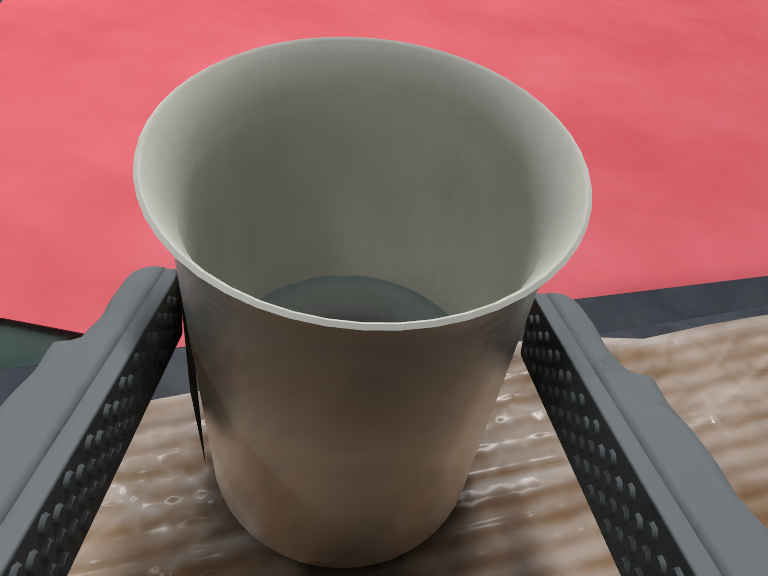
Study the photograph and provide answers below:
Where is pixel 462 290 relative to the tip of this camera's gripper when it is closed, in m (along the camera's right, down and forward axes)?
(0.027, -0.005, 0.015)

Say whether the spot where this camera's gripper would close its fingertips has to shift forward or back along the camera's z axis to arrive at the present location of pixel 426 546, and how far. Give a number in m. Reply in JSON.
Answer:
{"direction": "forward", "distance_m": 0.019}

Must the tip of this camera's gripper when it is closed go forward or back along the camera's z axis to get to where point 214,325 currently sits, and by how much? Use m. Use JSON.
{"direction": "back", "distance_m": 0.048}

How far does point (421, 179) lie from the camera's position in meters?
0.170

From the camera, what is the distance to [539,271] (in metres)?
0.119

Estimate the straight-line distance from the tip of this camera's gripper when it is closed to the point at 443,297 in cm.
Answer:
3.3

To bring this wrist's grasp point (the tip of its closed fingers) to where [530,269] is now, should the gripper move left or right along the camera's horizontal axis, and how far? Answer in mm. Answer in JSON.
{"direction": "right", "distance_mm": 36}

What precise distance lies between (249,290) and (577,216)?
0.311 ft

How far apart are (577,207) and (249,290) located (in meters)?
0.094

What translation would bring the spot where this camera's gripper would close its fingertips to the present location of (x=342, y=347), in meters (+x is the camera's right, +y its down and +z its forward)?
(0.000, 0.003, -0.059)

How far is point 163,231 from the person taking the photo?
0.109 m

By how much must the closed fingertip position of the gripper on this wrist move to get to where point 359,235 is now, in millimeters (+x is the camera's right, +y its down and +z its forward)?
(0, -20, 21)

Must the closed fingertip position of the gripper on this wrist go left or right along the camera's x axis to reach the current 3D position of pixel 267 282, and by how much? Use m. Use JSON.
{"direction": "left", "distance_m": 0.025}

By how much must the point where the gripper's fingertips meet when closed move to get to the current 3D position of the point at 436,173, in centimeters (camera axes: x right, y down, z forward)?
(1.9, -3.3, -0.1)

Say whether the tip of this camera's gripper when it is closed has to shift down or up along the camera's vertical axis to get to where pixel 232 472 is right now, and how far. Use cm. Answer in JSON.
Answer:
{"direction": "down", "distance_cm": 3.6}

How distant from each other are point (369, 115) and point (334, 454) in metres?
0.076

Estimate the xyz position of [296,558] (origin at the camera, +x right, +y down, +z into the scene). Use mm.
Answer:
(-22, 67, 177)

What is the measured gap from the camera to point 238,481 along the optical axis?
0.162 metres

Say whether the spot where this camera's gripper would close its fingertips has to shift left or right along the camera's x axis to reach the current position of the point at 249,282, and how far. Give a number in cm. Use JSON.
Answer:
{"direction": "left", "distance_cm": 2.8}

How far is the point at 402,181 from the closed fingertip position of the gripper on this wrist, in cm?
3.4
